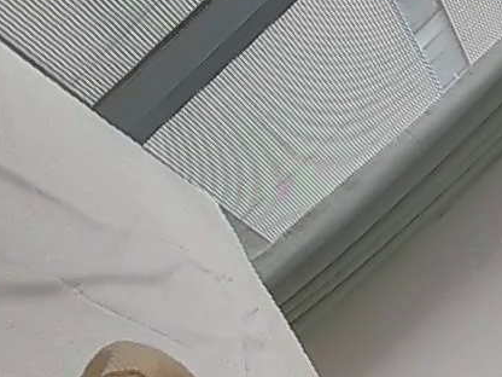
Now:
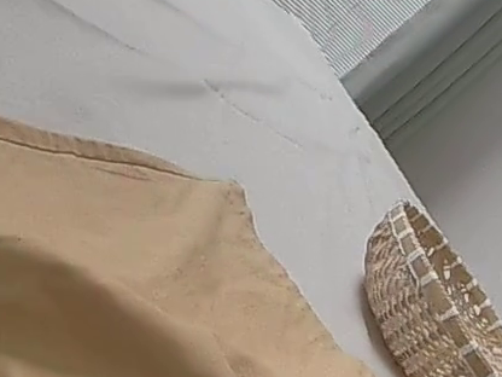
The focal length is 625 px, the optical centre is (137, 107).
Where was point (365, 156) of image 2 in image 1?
[257, 340]
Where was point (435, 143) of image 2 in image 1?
[354, 315]
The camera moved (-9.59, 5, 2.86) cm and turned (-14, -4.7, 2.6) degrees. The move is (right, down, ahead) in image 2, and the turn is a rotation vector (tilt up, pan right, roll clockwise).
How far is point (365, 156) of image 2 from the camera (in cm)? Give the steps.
Same point in image 1: (257, 340)
Lens distortion: too large to triangulate
Depth by eye ≈ 110.1 cm
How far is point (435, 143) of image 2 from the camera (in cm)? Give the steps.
Same point in image 1: (354, 315)
Lens distortion: too large to triangulate
Depth by eye ≈ 204.9 cm
